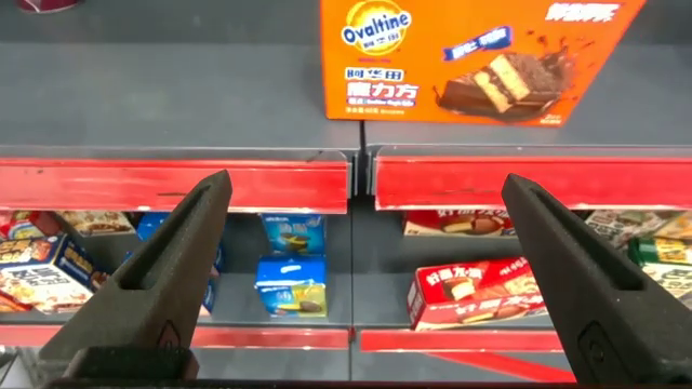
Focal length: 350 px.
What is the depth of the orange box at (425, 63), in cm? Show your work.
Real size ~ 18.7 cm
Edge pixels: (322, 63), (604, 63)
Size in the image = 604 - 322 = 282 px
Depth = focal length * real size / size in the image = 350 * 18.7 / 282 = 23.2 cm
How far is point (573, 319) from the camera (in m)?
0.09
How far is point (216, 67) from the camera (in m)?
0.32
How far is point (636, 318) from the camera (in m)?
0.07
